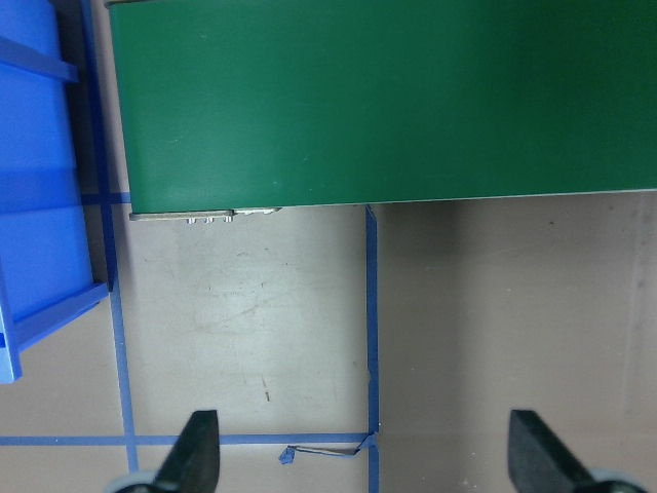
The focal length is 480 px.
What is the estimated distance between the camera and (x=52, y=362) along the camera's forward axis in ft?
1.496

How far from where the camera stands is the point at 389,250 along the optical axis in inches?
16.96

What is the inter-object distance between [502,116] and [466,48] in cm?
5.4

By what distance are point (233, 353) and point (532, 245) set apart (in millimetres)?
292

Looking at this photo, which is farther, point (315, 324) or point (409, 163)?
point (315, 324)

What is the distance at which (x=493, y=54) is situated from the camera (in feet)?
1.104

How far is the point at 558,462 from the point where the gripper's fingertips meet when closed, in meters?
0.063

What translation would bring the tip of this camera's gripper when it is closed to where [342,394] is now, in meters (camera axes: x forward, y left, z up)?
(0.295, 0.002, -0.083)

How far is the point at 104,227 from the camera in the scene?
432 mm

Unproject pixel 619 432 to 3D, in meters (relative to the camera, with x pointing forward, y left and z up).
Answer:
(0.456, -0.278, -0.178)

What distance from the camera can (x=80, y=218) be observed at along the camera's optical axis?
42.1 centimetres

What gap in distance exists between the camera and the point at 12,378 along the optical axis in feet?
1.012

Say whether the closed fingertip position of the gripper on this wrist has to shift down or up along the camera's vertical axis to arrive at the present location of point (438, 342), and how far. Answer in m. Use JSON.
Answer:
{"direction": "down", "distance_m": 0.030}

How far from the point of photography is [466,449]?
0.462 meters

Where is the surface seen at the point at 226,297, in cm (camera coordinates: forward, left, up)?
(44.2, 9.7, -4.5)

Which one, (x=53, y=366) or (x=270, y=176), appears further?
(x=53, y=366)

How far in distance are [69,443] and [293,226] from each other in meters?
0.313

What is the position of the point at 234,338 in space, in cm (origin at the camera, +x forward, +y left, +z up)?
(44.8, 9.1, -8.5)

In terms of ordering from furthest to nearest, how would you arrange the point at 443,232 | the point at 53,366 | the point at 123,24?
the point at 53,366, the point at 443,232, the point at 123,24

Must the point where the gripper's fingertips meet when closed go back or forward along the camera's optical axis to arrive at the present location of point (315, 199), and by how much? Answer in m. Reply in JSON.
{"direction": "forward", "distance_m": 0.194}

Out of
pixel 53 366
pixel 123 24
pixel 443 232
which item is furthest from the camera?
pixel 53 366

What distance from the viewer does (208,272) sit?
438 millimetres

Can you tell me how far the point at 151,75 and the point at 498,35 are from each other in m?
0.248

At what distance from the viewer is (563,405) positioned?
0.453 meters

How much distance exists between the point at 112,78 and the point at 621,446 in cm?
58.1

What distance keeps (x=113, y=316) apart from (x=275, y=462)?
211 mm
